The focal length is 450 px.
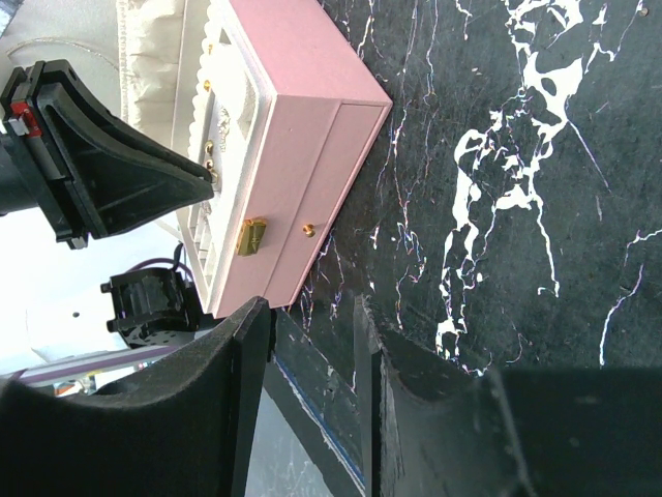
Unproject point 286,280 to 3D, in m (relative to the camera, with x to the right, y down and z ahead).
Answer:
(-0.039, 0.027, 0.389)

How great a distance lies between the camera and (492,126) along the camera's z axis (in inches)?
8.38

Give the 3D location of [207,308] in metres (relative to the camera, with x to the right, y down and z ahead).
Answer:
(-0.105, 0.051, 0.381)

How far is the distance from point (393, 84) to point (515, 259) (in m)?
0.13

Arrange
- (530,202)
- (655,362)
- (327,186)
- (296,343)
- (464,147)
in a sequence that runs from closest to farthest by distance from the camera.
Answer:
(655,362) < (530,202) < (464,147) < (327,186) < (296,343)

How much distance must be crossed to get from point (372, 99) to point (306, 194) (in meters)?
0.08

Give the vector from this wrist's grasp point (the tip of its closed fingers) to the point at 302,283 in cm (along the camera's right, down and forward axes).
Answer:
(-1.8, 1.2, 25.6)

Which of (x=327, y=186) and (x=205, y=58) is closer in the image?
(x=327, y=186)

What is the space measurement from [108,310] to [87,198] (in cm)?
22.8

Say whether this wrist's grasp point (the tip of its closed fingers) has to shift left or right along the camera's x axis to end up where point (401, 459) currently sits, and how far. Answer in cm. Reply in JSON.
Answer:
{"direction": "right", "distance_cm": 1.8}

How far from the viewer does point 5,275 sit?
2.331 ft

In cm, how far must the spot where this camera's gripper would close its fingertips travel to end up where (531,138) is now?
12.6

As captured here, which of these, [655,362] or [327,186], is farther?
[327,186]

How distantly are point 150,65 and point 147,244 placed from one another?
471 mm

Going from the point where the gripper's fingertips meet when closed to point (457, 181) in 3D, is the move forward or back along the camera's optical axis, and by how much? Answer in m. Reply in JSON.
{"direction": "forward", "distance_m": 0.087}

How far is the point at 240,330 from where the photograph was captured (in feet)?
0.36

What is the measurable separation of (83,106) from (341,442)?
12.62 inches

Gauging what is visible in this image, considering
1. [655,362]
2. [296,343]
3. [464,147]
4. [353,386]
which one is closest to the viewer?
[655,362]

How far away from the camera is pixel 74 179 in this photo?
27.2cm

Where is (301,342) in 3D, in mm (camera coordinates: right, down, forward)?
(-28, 91, 434)

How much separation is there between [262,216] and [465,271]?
142 millimetres

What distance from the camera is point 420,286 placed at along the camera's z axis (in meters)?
0.27

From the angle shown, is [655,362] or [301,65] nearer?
[655,362]

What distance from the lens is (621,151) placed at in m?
0.17

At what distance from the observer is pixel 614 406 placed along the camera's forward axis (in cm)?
3.2

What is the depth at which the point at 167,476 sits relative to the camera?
0.06m

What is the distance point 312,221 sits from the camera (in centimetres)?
33.6
